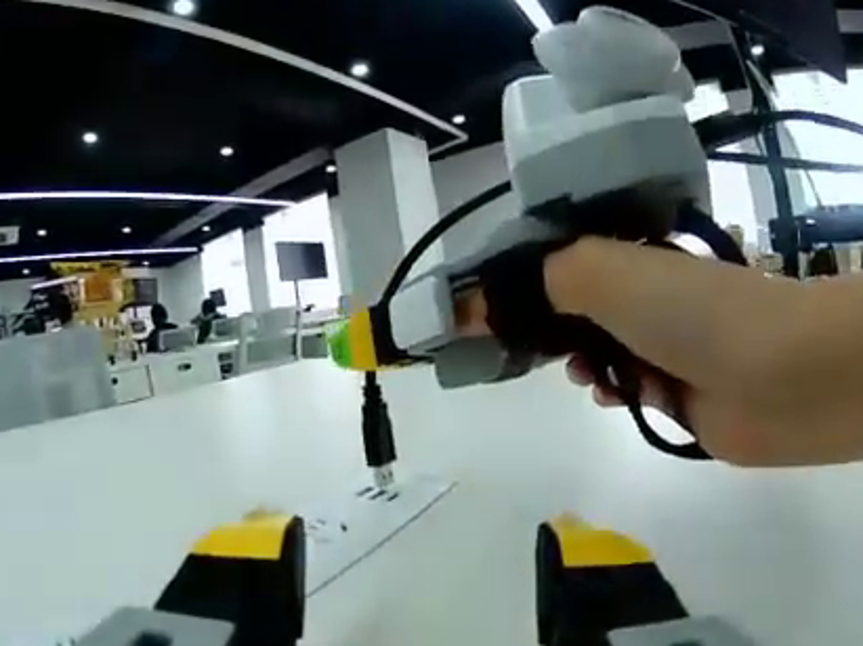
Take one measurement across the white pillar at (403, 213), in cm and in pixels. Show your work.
Actual size ≈ 96.0 cm
Endpoints: (343, 220), (437, 210)
Size in the image = √((437 - 343)² + (220 - 210)²) = 95 px
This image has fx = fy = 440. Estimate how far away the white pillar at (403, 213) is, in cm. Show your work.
Distance from the camera = focal length × actual size / size in the image = 440 × 96.0 / 95 = 444.6 cm
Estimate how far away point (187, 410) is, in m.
0.540
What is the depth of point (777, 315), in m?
0.087
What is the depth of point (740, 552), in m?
0.107
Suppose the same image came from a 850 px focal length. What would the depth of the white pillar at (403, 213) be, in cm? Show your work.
Distance from the camera = focal length × actual size / size in the image = 850 × 96.0 / 95 = 858.9 cm
